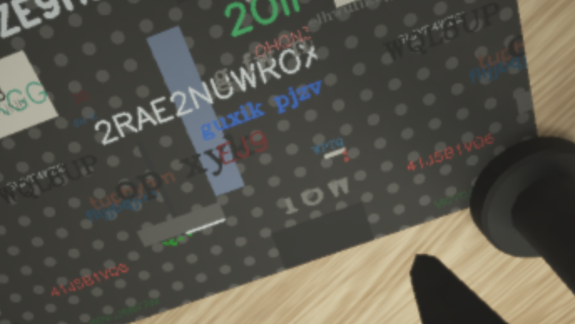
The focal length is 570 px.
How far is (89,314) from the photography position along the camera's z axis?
16.87 inches

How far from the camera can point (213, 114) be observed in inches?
14.60

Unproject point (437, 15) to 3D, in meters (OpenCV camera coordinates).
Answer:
(0.091, -0.091, 0.369)

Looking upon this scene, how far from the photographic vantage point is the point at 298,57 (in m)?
0.364

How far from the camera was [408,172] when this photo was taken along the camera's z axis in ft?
1.377

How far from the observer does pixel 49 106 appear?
347mm

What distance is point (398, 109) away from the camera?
39.5cm

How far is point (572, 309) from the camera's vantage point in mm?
511

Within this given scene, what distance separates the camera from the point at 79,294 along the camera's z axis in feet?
1.373

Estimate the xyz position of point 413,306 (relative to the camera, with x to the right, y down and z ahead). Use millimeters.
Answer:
(97, 113, 481)

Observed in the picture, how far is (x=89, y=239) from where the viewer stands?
398 millimetres
